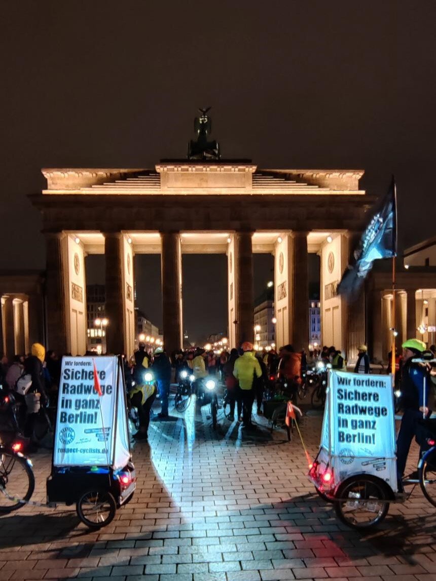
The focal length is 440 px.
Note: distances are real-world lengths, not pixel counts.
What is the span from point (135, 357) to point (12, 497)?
17.5 ft

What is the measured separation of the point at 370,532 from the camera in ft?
17.1

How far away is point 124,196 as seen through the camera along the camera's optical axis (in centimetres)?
3625

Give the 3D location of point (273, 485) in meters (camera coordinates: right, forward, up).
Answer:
(0.86, 6.90, -3.04)

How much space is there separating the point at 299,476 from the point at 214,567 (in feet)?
10.3

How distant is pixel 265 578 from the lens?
14.0 feet

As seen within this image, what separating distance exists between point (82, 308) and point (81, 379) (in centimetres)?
3925

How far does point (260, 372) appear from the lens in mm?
10641

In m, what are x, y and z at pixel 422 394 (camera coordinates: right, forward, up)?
(2.88, 6.25, -1.47)

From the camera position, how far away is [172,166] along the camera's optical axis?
37.2 metres

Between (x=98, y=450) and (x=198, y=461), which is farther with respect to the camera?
(x=198, y=461)

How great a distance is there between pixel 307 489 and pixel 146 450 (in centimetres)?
379

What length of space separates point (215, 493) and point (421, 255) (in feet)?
247

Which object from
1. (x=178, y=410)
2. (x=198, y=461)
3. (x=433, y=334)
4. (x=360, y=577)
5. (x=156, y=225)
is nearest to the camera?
(x=360, y=577)

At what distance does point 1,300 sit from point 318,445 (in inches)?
1389

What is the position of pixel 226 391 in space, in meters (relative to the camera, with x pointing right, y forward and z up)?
(0.28, 14.66, -3.36)

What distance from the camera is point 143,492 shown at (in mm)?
6688

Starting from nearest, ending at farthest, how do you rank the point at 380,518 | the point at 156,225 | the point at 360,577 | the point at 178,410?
the point at 360,577 → the point at 380,518 → the point at 178,410 → the point at 156,225

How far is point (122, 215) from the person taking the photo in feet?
120

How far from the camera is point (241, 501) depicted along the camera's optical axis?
6.23 metres

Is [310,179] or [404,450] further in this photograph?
[310,179]

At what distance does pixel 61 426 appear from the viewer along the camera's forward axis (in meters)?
5.80

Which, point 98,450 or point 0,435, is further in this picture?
point 0,435
